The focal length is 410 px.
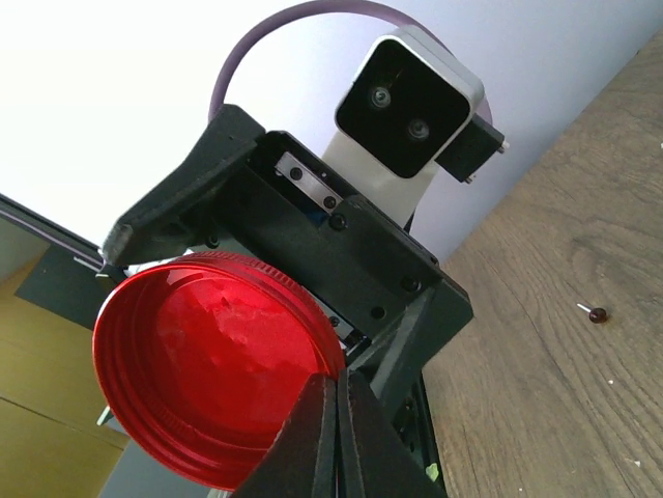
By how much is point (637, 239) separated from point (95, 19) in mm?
793

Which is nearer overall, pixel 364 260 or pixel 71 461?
pixel 364 260

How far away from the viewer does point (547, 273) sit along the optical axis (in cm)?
49.2

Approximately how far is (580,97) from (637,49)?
0.313 ft

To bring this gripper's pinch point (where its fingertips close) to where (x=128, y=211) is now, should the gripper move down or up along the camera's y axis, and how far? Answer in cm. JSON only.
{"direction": "up", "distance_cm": 4.5}

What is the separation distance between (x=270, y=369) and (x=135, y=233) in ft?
0.17

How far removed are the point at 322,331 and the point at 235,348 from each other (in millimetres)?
27

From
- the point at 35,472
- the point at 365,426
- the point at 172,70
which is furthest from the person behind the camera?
the point at 35,472

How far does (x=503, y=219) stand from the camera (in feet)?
2.10

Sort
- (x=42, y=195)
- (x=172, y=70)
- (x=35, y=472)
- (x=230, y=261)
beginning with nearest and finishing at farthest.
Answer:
(x=230, y=261)
(x=172, y=70)
(x=42, y=195)
(x=35, y=472)

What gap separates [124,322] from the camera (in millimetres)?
110

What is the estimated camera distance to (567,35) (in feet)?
2.02

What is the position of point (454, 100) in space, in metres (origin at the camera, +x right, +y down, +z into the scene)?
(0.044, -0.053, 0.143)

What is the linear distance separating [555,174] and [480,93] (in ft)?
1.71

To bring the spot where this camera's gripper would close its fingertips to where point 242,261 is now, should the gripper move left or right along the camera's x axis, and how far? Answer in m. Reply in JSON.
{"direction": "left", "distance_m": 0.024}

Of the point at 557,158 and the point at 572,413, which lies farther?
the point at 557,158

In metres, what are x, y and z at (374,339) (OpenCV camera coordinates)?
(0.018, 0.036, 0.163)

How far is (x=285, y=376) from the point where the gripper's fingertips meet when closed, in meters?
0.02

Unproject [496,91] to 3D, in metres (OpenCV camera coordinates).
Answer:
(0.273, -0.257, 0.656)

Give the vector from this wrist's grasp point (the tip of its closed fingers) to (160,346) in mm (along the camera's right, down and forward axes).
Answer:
(-50, -6, 21)

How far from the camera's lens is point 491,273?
592 millimetres

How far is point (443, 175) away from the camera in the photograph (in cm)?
72.5

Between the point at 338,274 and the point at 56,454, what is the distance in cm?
295.9

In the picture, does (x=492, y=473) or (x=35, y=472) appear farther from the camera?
(x=35, y=472)

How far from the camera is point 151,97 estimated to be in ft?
2.23

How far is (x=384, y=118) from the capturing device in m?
0.16

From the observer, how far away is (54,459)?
91.93 inches
